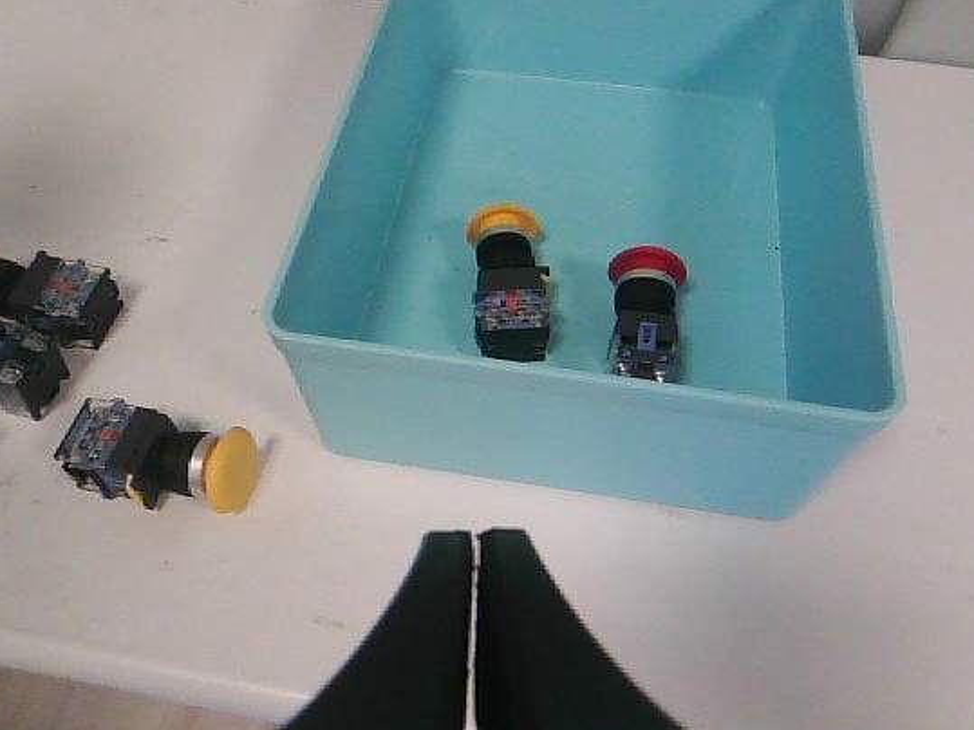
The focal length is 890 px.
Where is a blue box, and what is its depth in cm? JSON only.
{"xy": [671, 107], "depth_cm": 55.4}
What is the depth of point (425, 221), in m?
0.504
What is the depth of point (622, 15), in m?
0.524
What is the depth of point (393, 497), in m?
0.410
